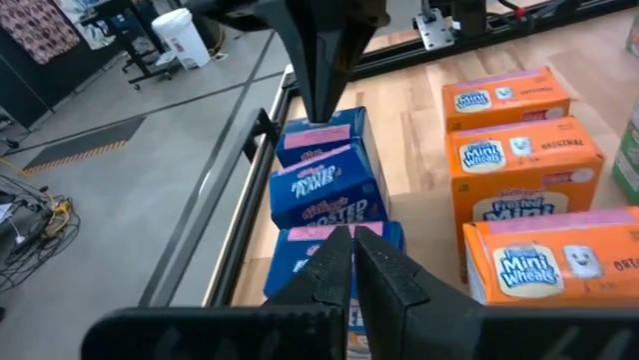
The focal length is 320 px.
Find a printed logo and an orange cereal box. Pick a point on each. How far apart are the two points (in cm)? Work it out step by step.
Printed logo: pixel (473, 101), depth ~ 21.8 cm
Orange cereal box: pixel (555, 260), depth ~ 12.9 cm
Difference across the image ~ 8.7 cm
Depth difference = 21.8 - 12.9 = 8.9 cm
Total distance = sqrt(difference across the image**2 + depth difference**2) = sqrt(8.7**2 + 8.9**2) = 12.4 cm
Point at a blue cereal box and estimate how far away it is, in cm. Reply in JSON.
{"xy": [301, 240], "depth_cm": 18.1}
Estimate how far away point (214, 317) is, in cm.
3.5
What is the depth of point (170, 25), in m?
3.490
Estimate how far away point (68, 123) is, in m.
3.939
